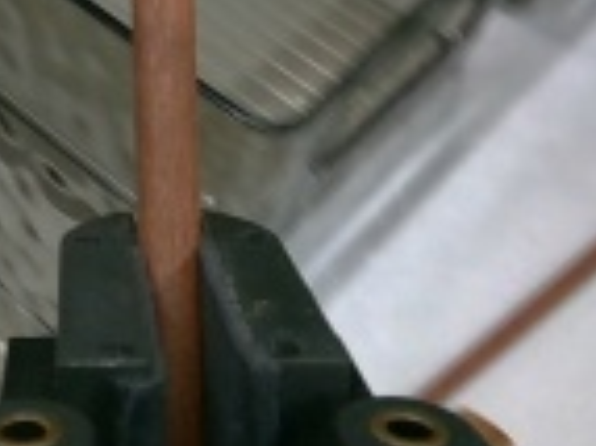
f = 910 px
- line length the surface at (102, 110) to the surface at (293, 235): 7.8 cm.
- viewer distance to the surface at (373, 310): 26.7 cm.
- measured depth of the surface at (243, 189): 21.4 cm.
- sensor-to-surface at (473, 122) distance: 32.2 cm.
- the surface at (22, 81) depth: 23.4 cm.
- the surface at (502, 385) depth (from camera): 26.5 cm.
